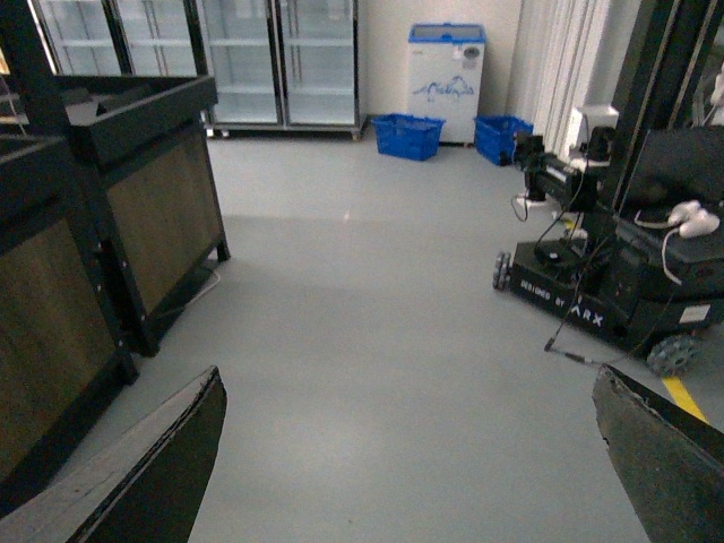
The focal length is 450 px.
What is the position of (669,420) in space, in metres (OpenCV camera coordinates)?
(0.054, 0.025, 0.079)

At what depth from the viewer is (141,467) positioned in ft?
0.231

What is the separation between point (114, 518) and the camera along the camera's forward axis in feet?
0.214

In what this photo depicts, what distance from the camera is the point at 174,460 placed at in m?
0.079

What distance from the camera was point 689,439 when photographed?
0.244ft

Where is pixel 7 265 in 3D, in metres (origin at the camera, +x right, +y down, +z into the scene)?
(-0.724, -0.024, 0.910)

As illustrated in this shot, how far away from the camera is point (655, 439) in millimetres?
80

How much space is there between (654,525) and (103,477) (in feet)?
0.313

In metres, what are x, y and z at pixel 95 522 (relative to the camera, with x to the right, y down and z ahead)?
(-0.037, 0.034, 0.062)

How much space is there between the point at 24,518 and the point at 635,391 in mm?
103

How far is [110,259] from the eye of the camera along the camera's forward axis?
1.226 meters

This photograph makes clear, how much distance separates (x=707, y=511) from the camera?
70 millimetres

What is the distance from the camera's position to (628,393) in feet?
0.287

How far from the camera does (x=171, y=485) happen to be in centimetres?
7.8
